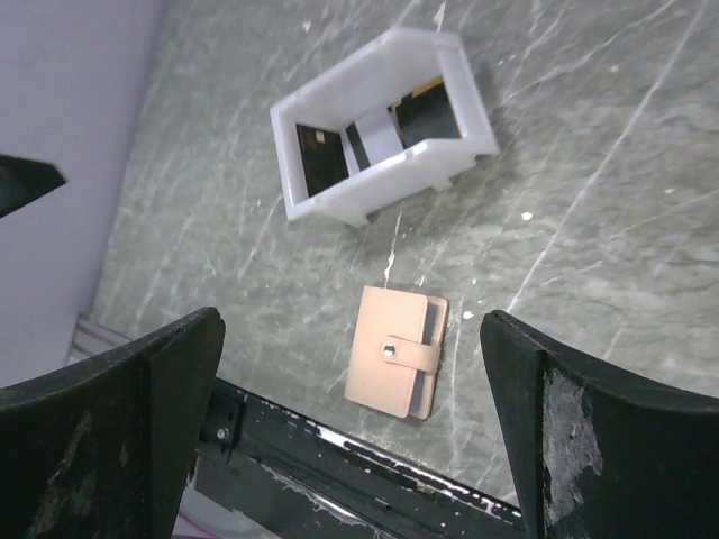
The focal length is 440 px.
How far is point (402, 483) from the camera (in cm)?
37.9
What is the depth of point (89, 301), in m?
0.70
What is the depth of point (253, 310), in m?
0.50
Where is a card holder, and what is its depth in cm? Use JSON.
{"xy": [400, 325], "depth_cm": 38.3}
